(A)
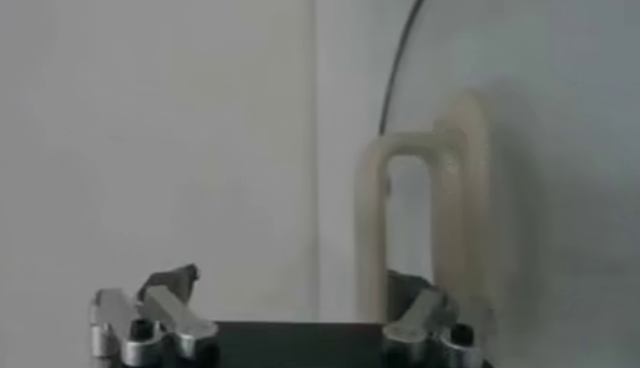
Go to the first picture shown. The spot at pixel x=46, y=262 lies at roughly 45.3 cm from the camera.
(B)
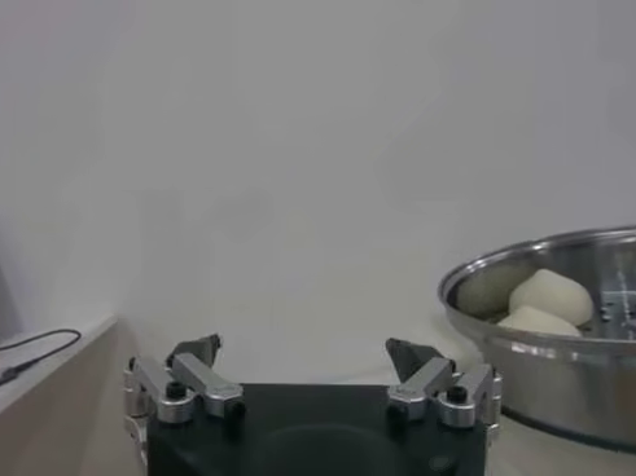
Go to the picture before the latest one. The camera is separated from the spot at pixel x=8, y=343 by 45.2 cm.
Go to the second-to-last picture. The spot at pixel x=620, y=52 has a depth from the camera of 17.1 cm.
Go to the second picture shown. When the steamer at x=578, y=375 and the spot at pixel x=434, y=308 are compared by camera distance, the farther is the spot at pixel x=434, y=308.
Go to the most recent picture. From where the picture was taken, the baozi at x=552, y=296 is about 45.8 cm away.
